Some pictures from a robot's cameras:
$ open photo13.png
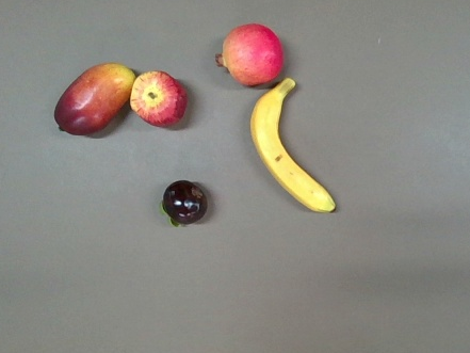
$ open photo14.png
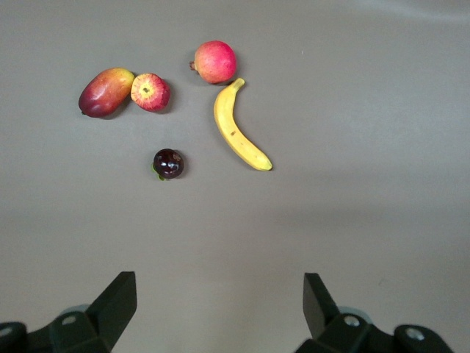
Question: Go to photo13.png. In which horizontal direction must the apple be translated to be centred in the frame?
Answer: right

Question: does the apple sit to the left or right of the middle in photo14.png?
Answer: left

